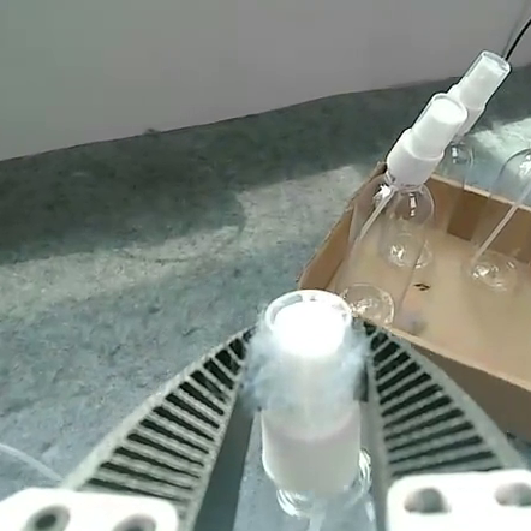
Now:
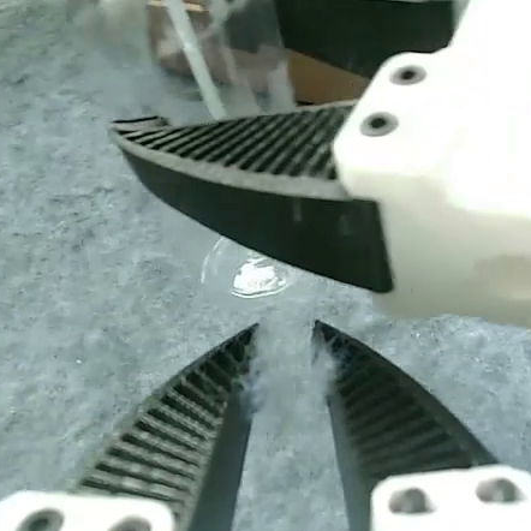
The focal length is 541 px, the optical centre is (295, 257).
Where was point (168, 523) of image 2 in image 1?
on the gripper
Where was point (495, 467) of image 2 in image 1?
on the gripper
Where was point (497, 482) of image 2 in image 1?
on the gripper
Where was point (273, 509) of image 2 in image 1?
out of view
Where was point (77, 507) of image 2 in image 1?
on the gripper
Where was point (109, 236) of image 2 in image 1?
hidden
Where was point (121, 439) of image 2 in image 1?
on the gripper
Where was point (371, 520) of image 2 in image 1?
on the gripper
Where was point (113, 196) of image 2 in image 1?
hidden
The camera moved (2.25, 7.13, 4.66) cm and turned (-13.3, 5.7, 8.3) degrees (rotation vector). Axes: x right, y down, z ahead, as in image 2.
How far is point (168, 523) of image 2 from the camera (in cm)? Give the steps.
In image 1: it moves with the camera, so can't triangulate
Estimated depth ≈ 7.1 cm
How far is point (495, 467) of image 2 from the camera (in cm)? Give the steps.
In image 1: it moves with the camera, so can't triangulate
Estimated depth ≈ 8.1 cm
